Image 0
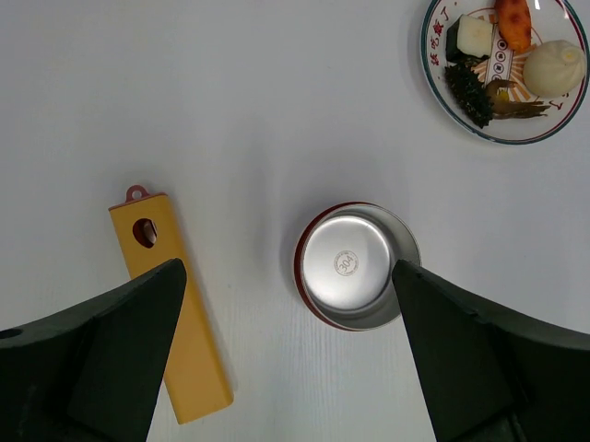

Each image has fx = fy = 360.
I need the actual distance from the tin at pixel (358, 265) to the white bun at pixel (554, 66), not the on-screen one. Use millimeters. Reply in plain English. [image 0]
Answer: 291 mm
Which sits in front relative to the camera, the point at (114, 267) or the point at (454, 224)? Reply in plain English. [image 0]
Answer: That's the point at (114, 267).
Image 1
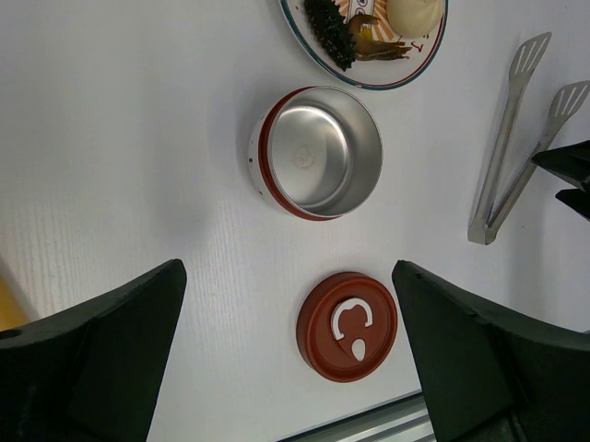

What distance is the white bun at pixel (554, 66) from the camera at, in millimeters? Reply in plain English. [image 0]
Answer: Its depth is about 369 mm.
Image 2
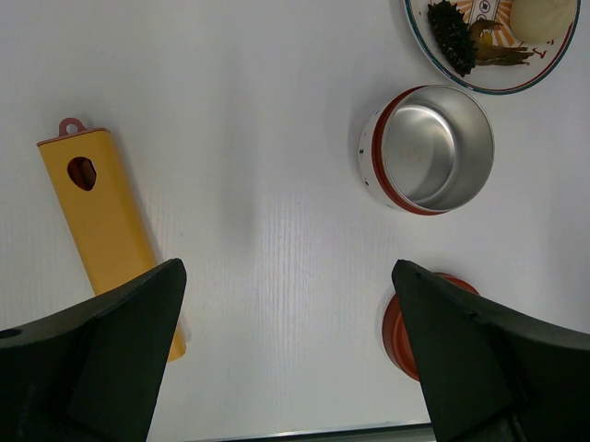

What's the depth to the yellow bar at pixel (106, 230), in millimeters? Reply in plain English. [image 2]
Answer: 283 mm.
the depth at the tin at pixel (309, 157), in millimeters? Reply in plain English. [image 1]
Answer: Roughly 350 mm from the viewpoint.
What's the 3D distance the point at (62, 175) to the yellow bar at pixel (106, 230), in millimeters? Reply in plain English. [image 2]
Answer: Just about 52 mm.
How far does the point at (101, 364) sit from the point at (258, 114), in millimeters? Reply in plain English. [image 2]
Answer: That's roughly 277 mm.
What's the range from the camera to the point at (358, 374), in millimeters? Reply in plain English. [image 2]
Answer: 367 mm.
